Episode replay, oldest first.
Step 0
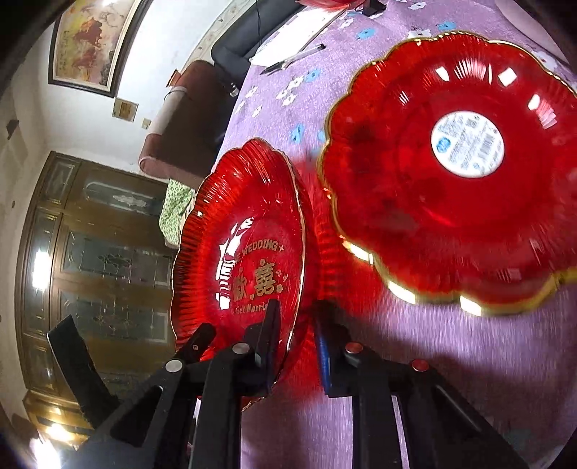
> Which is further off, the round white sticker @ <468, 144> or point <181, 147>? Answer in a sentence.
Point <181, 147> is the farther one.
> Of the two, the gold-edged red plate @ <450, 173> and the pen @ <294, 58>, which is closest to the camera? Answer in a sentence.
The closer one is the gold-edged red plate.
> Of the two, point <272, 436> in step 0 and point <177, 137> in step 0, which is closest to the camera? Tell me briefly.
Looks like point <272, 436> in step 0.
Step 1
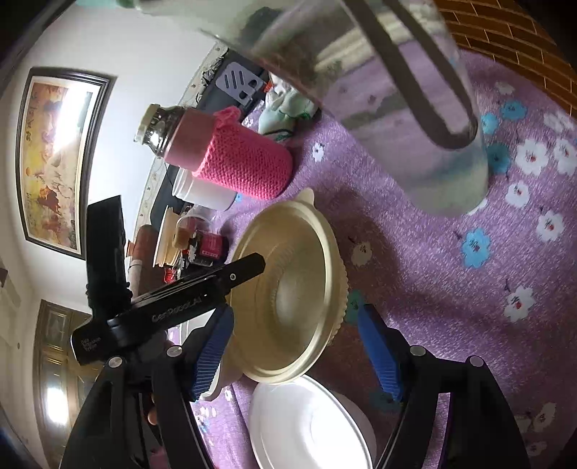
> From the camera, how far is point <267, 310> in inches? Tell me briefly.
About 7.9 in from the camera.
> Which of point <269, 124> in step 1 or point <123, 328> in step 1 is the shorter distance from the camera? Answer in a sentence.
It's point <123, 328> in step 1.
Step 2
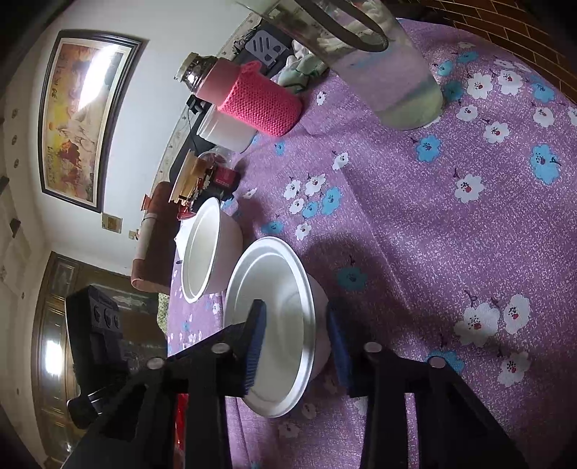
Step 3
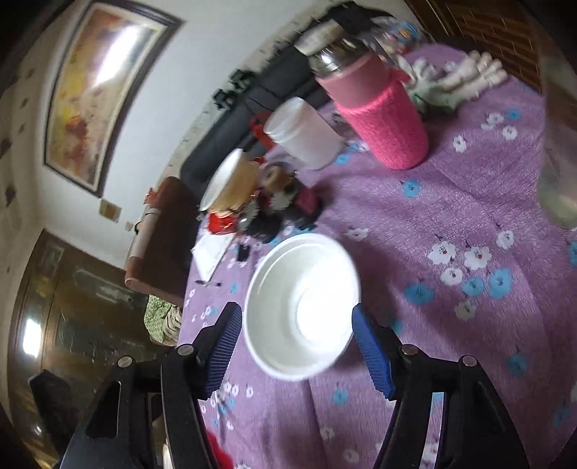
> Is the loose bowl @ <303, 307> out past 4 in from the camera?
yep
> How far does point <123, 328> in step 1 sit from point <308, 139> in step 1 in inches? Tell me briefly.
Roughly 9.8 in in a straight line.
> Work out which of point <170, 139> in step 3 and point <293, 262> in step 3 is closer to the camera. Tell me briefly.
Point <293, 262> in step 3, by the look of it.
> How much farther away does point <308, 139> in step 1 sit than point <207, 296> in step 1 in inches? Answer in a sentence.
Point <308, 139> in step 1 is farther by 4.4 in.
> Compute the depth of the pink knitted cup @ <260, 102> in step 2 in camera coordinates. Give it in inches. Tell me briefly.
Approximately 9.4 in.
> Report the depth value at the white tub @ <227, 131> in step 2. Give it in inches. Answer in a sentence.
I'd estimate 14.6 in.
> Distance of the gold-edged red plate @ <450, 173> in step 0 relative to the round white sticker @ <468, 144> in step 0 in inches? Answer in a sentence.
I get 0.8 in.
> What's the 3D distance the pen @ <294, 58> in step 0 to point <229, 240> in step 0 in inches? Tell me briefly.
Somewhere around 10.5 in.
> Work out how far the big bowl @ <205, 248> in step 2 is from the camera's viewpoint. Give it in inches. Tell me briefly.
13.6 in, roughly.
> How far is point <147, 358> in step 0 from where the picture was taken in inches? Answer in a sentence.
The depth is 86.8 in.
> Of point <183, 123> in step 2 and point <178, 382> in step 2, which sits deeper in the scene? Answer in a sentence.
I'd go with point <183, 123> in step 2.
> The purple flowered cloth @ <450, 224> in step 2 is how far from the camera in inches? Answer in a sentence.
It's about 4.1 in away.
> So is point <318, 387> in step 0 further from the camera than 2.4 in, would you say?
yep
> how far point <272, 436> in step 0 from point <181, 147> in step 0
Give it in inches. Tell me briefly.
~51.1 in
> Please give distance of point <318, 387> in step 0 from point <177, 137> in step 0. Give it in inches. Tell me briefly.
Close to 51.6 in.
